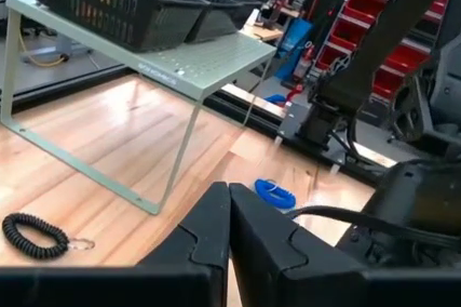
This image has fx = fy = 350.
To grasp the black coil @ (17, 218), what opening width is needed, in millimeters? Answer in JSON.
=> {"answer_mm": 32}
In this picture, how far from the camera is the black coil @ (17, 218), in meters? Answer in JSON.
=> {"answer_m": 0.303}
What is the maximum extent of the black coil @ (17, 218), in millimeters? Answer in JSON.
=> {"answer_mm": 59}
